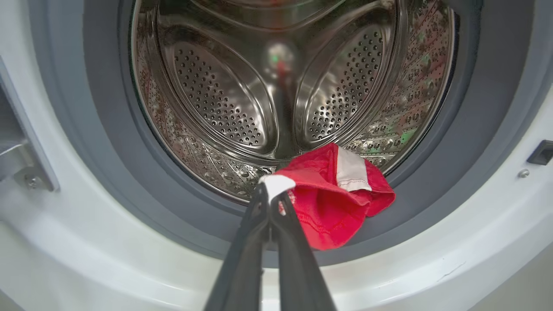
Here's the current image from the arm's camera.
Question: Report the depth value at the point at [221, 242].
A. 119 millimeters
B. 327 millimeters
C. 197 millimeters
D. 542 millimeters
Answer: C

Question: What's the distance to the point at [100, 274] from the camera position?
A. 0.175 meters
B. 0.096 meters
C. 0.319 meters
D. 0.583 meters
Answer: A

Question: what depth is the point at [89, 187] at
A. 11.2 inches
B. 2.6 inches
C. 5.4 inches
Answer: C

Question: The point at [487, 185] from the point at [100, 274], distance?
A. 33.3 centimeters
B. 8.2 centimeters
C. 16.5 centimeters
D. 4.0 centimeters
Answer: A

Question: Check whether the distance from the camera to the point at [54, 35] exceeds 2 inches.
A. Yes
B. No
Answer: A

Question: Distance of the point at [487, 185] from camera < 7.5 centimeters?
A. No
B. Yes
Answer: A

